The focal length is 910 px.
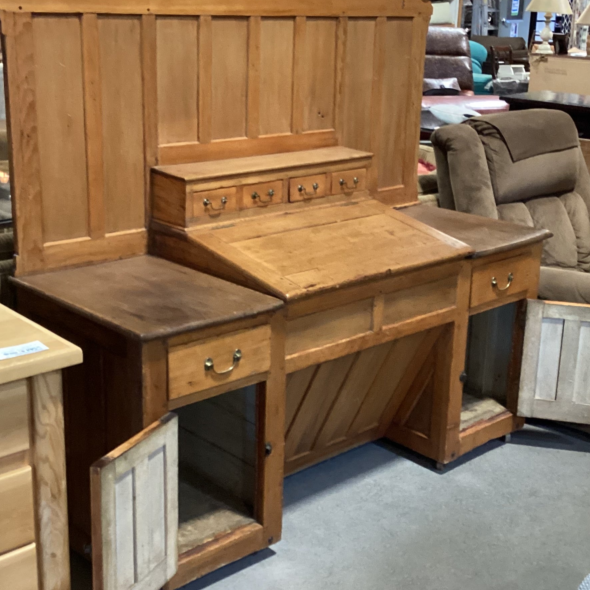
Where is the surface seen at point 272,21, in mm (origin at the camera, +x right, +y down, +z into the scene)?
(-68, -816, 2704)

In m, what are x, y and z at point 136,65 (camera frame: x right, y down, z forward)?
(-0.43, -0.62, 2.45)

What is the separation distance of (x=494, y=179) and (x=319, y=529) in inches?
58.4

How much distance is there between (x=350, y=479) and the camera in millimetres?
2986

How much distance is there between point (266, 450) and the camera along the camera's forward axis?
2409mm

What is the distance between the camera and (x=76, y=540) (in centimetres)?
246

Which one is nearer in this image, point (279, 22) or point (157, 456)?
point (157, 456)

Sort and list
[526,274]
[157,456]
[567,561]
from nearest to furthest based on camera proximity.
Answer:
1. [157,456]
2. [567,561]
3. [526,274]

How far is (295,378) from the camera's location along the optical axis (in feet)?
8.62

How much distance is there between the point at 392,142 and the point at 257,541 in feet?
4.76

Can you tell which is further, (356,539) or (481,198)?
(481,198)

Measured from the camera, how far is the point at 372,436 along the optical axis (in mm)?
3211

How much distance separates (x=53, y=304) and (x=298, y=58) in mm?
1096

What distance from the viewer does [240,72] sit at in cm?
268

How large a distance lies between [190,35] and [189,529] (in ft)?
4.45

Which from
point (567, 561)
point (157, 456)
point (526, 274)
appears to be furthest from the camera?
point (526, 274)

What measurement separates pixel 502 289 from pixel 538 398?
460 millimetres

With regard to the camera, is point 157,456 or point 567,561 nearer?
point 157,456

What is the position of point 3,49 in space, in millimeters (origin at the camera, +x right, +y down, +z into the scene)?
(-701, -592, 2203)

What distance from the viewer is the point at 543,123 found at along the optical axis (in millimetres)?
3579

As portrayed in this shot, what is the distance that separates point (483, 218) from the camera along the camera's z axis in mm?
3222

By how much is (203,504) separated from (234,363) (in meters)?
0.54

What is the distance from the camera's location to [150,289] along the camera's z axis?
7.63ft
